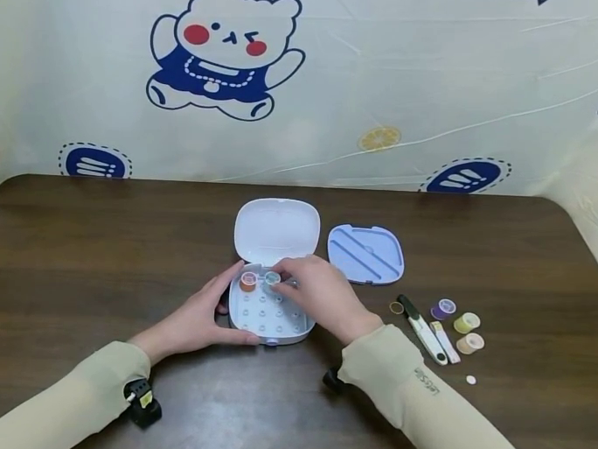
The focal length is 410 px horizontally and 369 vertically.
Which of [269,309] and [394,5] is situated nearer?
[394,5]

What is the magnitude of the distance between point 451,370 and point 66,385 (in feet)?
1.543

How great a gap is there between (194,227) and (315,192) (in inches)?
9.31

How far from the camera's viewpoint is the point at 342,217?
28.48 inches

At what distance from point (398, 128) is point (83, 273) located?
1.722 feet

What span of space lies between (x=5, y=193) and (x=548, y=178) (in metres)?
0.948

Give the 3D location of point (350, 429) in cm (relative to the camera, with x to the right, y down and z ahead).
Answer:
(6.0, 26.9, 50.6)

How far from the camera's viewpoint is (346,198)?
30.31 inches

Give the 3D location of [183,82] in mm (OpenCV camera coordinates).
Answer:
(-152, -208, 523)

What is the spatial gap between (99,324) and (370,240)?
1.407 feet

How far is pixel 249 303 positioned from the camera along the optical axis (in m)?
0.585

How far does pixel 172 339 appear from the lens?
1.537ft

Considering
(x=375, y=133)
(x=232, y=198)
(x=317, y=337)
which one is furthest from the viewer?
(x=232, y=198)

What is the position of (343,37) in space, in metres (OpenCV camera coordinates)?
(0.051, -0.241, 0.481)

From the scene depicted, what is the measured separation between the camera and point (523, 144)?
0.687 meters

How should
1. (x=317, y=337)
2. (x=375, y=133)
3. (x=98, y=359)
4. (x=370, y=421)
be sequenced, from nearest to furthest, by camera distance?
(x=98, y=359) → (x=370, y=421) → (x=317, y=337) → (x=375, y=133)

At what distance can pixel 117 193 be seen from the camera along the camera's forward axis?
0.694 meters

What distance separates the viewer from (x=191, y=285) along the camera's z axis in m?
0.609

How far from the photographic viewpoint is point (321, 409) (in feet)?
1.696

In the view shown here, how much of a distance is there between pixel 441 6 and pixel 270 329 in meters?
0.471

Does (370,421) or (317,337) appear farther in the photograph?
(317,337)

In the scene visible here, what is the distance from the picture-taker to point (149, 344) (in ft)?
1.486
